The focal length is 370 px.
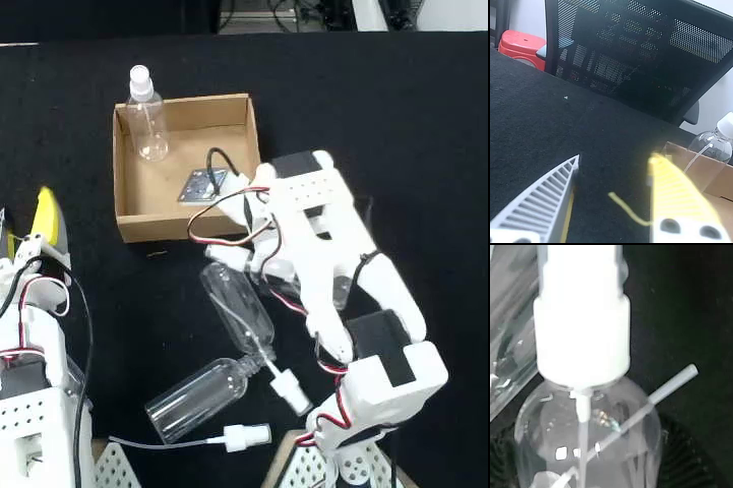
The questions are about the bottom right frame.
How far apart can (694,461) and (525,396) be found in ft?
0.28

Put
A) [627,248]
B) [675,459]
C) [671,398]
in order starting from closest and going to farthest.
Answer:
[675,459]
[627,248]
[671,398]

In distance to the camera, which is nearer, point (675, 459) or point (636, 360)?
point (675, 459)

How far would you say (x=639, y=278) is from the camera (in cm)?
13.2

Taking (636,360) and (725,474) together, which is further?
(725,474)

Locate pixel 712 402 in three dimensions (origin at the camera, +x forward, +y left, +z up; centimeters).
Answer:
(15.4, -4.1, -1.5)

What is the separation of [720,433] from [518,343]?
0.09 meters

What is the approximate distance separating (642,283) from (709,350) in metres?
0.04

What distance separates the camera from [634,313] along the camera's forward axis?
5.43 inches

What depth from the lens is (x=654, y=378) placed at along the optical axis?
150mm

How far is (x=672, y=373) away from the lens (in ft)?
0.49

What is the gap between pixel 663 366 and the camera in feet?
0.48

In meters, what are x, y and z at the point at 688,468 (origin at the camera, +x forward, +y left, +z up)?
(0.100, -0.021, -0.028)

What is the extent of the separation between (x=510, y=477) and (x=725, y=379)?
0.298ft

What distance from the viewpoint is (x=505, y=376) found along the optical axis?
5.92 inches

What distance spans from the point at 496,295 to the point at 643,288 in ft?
0.17

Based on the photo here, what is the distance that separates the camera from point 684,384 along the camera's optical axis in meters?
0.15

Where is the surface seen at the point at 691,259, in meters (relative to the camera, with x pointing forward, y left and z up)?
(0.127, -0.027, 0.036)

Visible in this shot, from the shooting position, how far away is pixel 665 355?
0.476 feet

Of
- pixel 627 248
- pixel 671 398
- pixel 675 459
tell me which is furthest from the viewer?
pixel 671 398

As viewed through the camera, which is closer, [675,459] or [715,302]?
[675,459]

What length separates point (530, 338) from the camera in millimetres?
141

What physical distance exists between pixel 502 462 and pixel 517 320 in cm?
5.6
